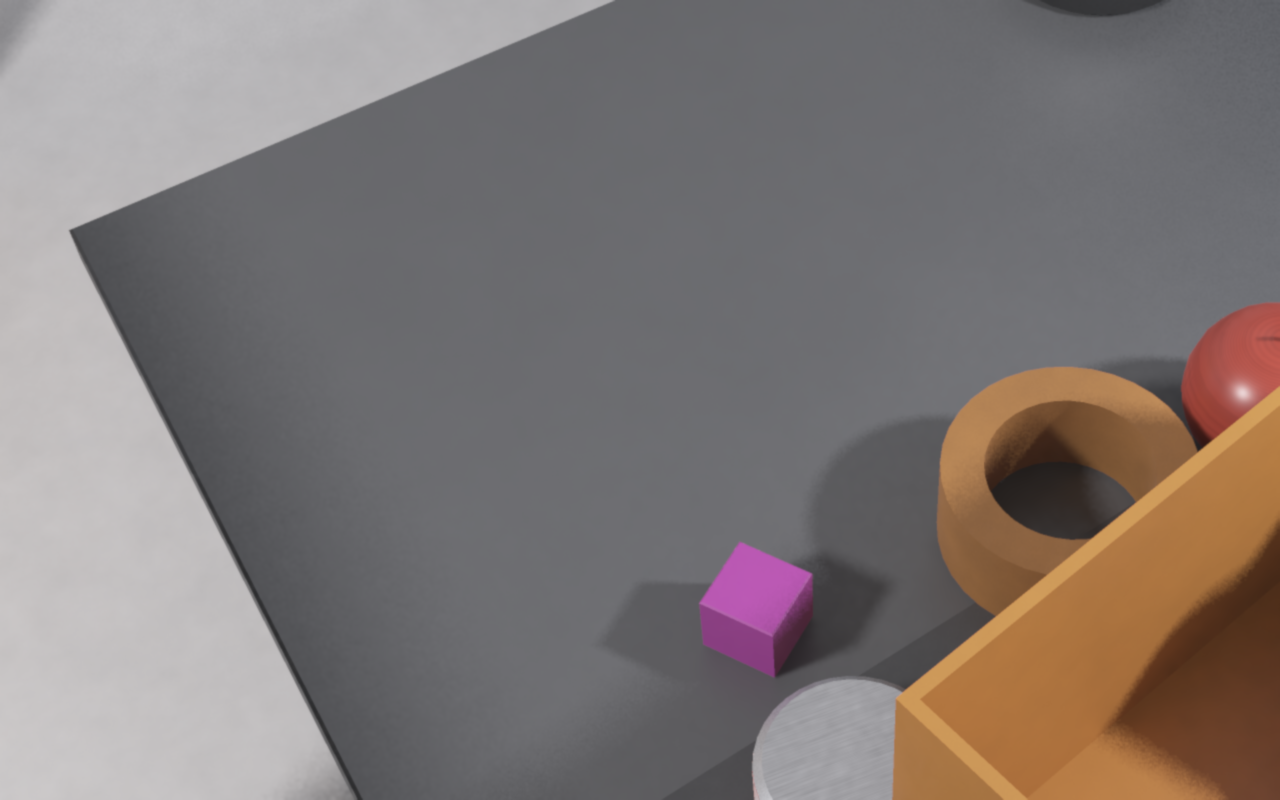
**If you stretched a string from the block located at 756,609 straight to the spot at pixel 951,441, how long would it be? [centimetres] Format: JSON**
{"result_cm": 12.0}

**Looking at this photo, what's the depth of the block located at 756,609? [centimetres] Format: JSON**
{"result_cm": 98.7}

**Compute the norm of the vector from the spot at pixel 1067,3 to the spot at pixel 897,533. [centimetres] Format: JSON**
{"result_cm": 35.7}

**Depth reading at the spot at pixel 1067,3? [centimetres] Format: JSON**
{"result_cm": 123.8}

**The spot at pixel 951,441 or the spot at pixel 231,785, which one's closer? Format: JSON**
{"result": "spot at pixel 951,441"}

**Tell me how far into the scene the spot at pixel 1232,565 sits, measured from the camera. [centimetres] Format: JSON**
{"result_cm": 95.1}

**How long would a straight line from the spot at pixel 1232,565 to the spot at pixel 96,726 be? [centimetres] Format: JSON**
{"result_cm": 123.5}

